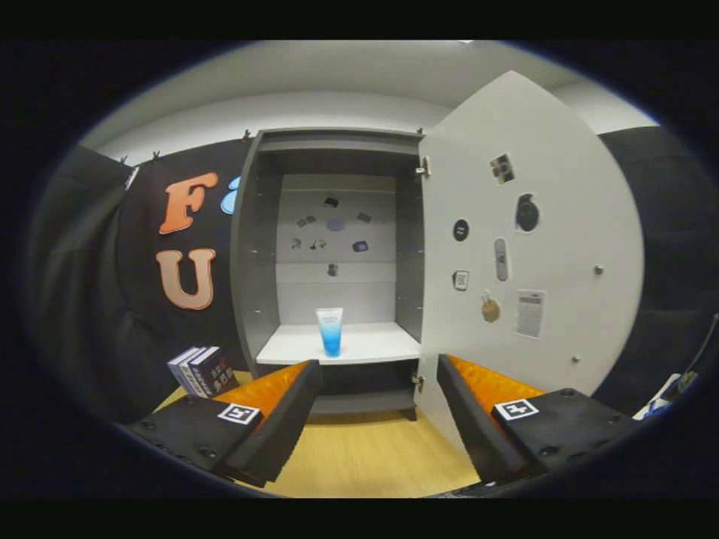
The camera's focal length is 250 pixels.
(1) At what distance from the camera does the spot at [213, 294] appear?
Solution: 35.4 inches
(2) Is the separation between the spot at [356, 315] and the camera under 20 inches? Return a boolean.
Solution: false
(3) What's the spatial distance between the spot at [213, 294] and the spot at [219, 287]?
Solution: 1.8 inches
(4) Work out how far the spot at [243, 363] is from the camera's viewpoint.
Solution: 36.1 inches
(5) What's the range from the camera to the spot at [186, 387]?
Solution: 19.7 inches
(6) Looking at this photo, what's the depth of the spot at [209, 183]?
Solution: 35.4 inches
